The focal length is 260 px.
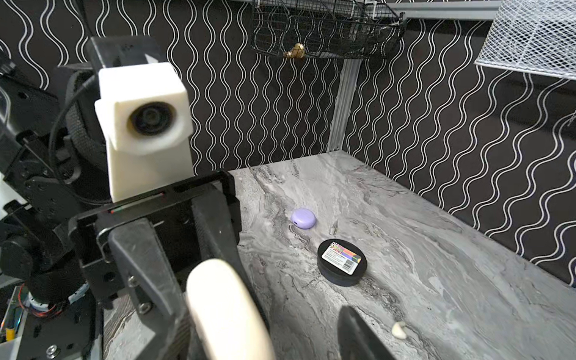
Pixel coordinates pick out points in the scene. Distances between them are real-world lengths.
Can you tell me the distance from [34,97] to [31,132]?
0.038 meters

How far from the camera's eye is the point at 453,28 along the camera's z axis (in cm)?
61.0

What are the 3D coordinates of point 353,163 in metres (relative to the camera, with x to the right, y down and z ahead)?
(0.200, -0.050, 0.818)

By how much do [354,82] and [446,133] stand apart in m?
0.316

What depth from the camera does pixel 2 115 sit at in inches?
7.48

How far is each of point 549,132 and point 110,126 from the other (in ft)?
2.304

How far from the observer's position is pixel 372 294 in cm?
41.5

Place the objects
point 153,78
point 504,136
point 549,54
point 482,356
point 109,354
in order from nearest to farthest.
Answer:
point 153,78 < point 109,354 < point 482,356 < point 549,54 < point 504,136

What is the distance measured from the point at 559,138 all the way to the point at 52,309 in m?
0.847

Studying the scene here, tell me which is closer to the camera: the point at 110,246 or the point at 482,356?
the point at 110,246

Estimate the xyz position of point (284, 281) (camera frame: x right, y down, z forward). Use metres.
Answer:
(-0.008, 0.152, 0.409)

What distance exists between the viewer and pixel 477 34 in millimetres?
578

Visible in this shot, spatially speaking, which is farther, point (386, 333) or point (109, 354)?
point (386, 333)

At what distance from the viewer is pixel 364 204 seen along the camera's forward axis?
0.627m

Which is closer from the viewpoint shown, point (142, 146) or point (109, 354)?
point (142, 146)

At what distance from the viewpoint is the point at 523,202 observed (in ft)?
1.860

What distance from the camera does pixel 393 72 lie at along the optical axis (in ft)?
2.432

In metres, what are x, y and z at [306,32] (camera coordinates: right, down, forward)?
(0.046, -0.376, 0.697)

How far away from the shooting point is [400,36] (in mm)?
703

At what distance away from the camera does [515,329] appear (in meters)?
0.407

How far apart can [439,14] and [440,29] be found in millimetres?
38

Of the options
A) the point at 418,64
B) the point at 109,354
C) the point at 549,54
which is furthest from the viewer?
the point at 418,64

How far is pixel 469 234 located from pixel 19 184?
0.741m
